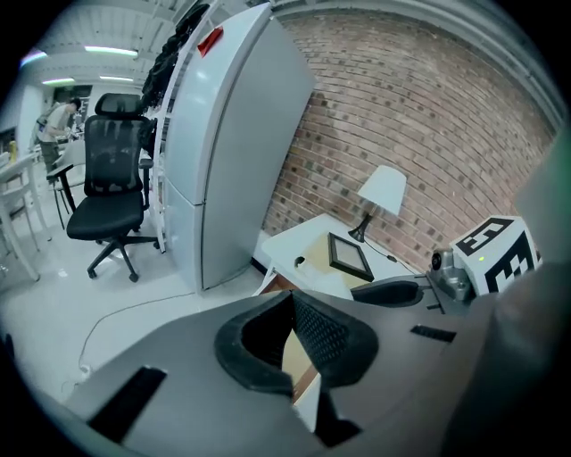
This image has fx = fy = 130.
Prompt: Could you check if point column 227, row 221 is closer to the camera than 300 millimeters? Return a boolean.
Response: False

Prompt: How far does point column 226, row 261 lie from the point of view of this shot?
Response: 869 millimeters

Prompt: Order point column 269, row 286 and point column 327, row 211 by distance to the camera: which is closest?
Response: Point column 269, row 286

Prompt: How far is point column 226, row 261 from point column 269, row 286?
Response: 552 millimeters

